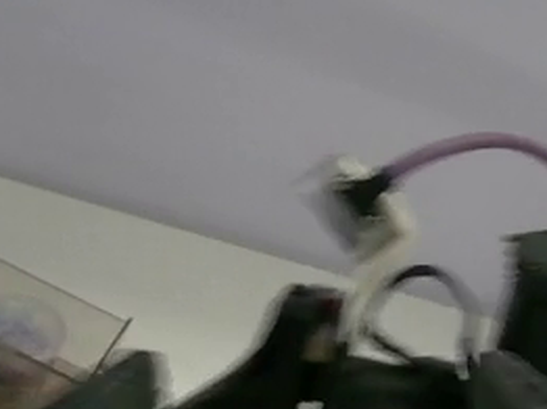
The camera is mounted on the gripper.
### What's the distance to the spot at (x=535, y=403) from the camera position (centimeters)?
10.8 centimeters

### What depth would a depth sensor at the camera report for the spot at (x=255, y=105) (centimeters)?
81.0 centimeters

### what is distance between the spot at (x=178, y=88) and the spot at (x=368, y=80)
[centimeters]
18.4 centimeters

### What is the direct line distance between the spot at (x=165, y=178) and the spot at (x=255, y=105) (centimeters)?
11.8 centimeters

